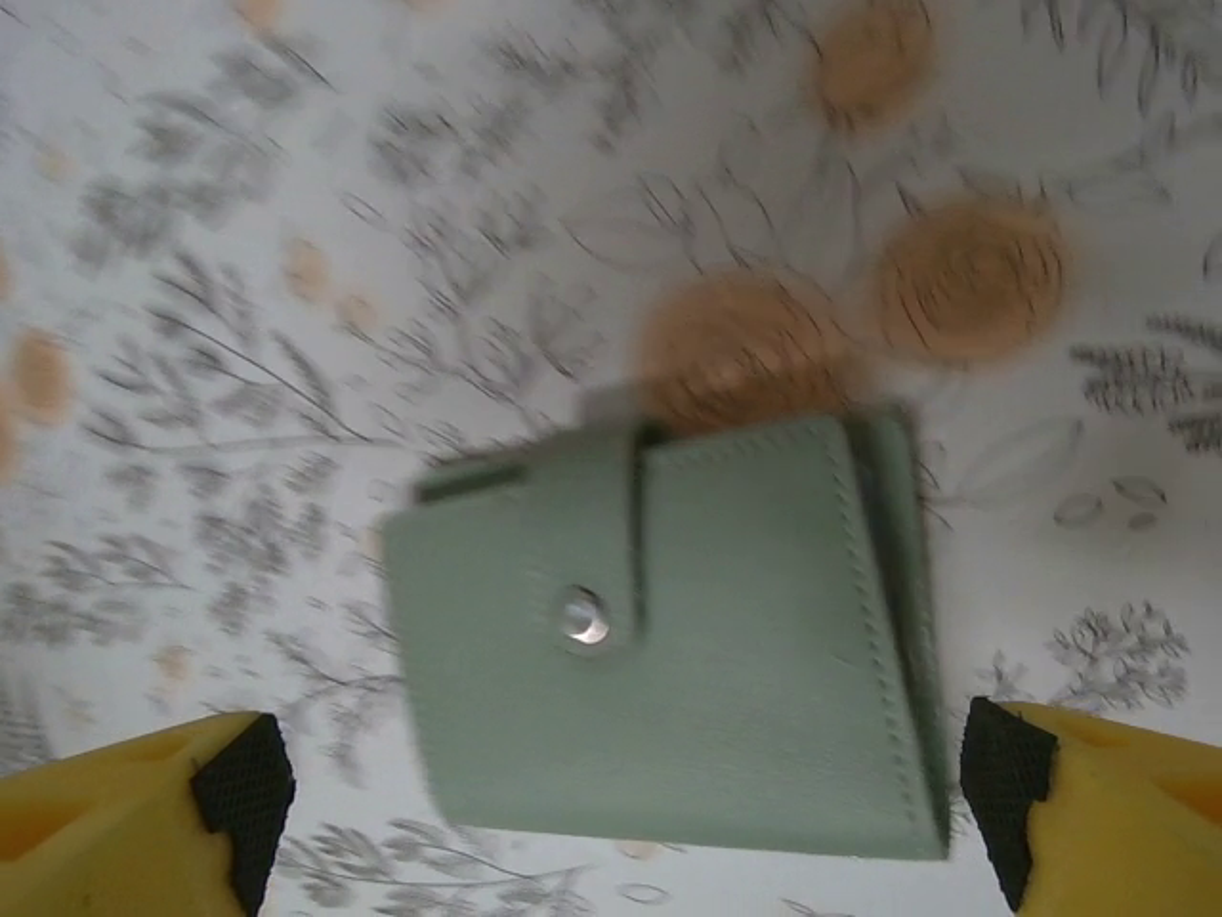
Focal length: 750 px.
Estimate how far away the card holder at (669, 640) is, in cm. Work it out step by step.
Physical size ≈ 7.9 cm
Edges: (650, 424), (676, 842)
Apparent size = √((676 − 650)² + (842 − 424)²) = 419 px
Depth = focal length × physical size ÷ apparent size = 750 × 7.9 ÷ 419 = 14.1 cm
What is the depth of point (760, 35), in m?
0.12
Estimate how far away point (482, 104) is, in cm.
14.9
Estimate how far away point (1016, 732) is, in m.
0.08
